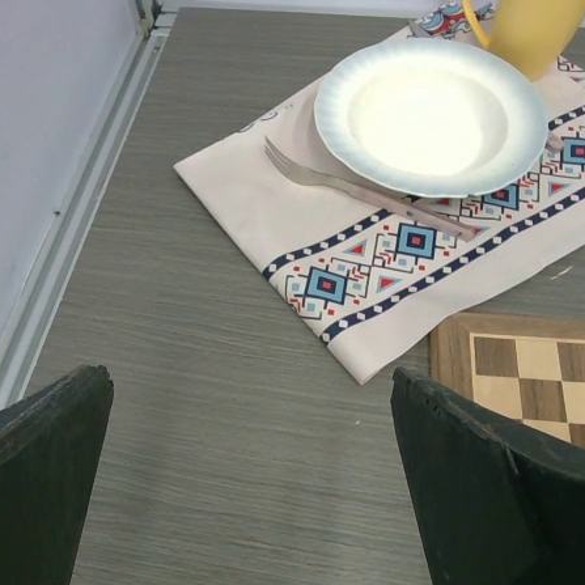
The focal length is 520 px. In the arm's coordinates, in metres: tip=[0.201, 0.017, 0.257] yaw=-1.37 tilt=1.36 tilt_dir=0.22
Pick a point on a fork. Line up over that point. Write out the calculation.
Fork: at (302, 176)
Where the gripper would land: (280, 501)
Offset right in the image ≈ 0.029 m
Offset up in the image ≈ 0.285 m
Image right, in the arm's axes = (cos(yaw), sin(yaw)) = (cos(-1.37), sin(-1.37)) = (0.199, -0.980)
Image up, in the arm's axes = (-sin(yaw), cos(yaw)) = (0.980, 0.199)
Move = offset right × image right + offset up × image up = 0.029 × (0.199, -0.980) + 0.285 × (0.980, 0.199) = (0.285, 0.028) m
New position = tip + move = (0.201, 0.017) + (0.285, 0.028) = (0.486, 0.045) m
Distance to move = √(0.285² + 0.028²) = 0.286 m
Lined up to begin with (within 0.02 m)? 0.286 ≥ 0.02, so no
